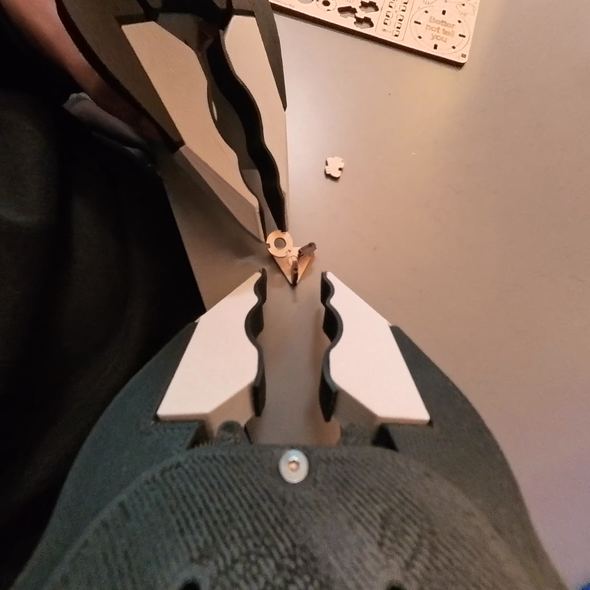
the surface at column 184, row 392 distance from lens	7 centimeters
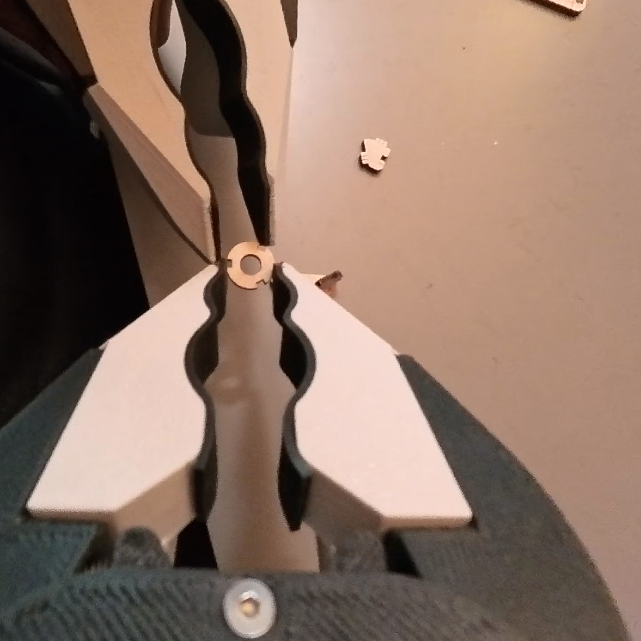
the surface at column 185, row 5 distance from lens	13 centimeters
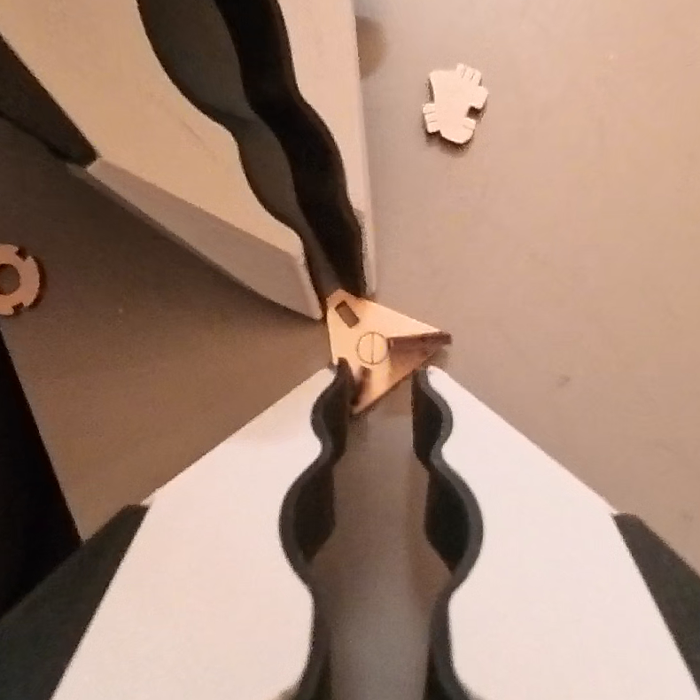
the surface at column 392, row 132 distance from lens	18 centimeters
